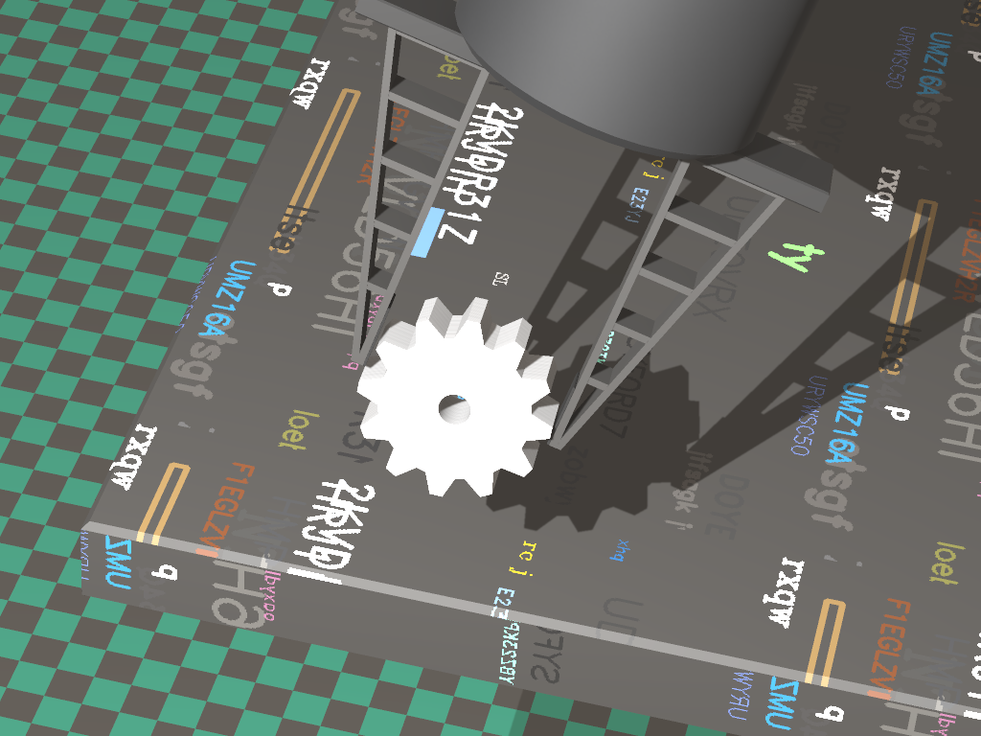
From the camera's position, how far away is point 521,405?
91.6 centimetres

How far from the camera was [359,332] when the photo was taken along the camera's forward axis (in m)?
0.917

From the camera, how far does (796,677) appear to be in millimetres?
991

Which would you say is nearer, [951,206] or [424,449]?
[424,449]

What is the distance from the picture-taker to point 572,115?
2.774ft

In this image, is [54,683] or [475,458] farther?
[54,683]

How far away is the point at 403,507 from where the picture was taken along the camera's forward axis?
1031 mm

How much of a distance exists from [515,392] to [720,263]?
64mm

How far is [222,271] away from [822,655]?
236 mm

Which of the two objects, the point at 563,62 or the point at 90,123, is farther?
the point at 90,123

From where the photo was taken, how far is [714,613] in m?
1.006

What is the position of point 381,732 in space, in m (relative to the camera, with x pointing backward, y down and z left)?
(-2.267, 0.232, 0.069)

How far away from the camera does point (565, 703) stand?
2.297 meters

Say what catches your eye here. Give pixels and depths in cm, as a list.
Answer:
- gear (470,372): 91.4 cm

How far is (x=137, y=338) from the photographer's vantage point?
2.545 m

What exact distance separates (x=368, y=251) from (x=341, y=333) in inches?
7.25

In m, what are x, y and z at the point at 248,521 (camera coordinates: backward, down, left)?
(-1.022, 0.044, 0.069)

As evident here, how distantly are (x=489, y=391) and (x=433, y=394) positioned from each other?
0.015 meters
